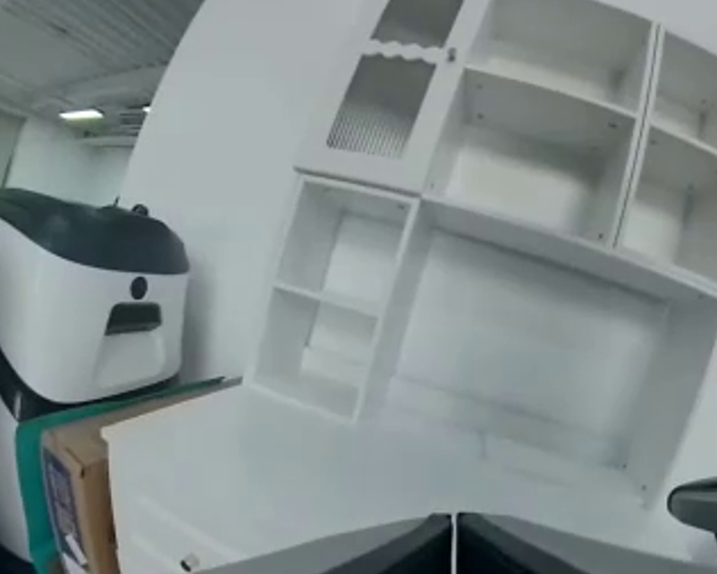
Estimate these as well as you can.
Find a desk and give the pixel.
(332,500)

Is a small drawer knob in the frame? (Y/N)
Y.

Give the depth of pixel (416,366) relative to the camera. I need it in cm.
92.7 centimetres.

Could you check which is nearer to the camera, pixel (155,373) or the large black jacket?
I can't tell, because I don't see any large black jacket.

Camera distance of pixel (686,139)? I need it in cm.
51.8 centimetres.

